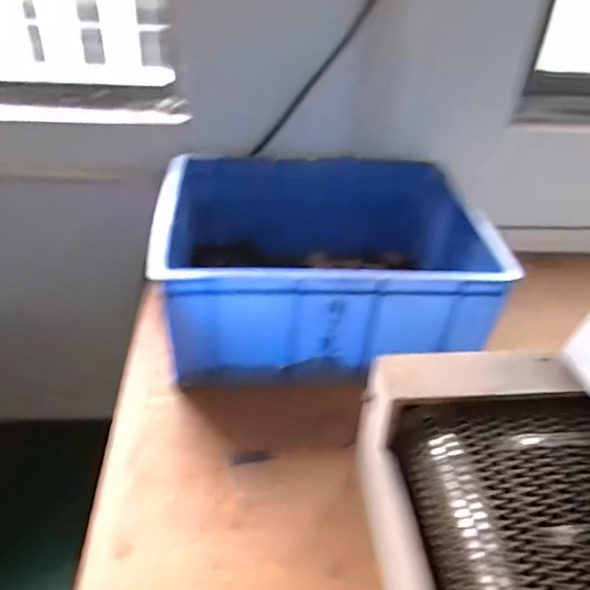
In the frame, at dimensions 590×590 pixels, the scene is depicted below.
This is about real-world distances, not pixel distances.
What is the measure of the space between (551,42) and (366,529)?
1.372 m

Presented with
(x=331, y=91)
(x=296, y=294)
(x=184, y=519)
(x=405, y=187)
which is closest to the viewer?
(x=184, y=519)

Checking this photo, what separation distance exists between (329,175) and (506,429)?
2.185 feet

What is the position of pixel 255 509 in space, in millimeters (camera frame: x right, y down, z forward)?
(-54, 290, 722)

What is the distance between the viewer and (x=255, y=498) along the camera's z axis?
73.4 centimetres

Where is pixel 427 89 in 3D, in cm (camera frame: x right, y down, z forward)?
(25.1, -38.9, 101.1)

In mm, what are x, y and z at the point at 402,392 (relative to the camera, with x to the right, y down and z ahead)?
(120, 110, 599)

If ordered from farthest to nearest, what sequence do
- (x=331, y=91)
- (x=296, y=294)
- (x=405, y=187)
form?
1. (x=405, y=187)
2. (x=331, y=91)
3. (x=296, y=294)

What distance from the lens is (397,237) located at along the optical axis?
1.183m

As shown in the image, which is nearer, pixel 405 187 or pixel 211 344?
pixel 211 344

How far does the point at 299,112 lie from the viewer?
3.308 feet

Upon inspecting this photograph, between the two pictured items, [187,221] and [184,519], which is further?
[187,221]

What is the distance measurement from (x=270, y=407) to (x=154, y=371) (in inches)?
8.09

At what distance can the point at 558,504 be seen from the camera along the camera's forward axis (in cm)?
52.8

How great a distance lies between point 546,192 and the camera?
151.6 cm

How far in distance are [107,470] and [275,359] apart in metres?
0.292

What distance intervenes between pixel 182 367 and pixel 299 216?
0.447m

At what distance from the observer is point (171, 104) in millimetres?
1054

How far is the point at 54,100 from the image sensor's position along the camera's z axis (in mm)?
1059

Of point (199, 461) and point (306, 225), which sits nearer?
point (199, 461)

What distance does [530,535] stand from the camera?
502 millimetres

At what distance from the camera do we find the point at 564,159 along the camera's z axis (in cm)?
142.2

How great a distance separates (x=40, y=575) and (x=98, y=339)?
59.4 centimetres
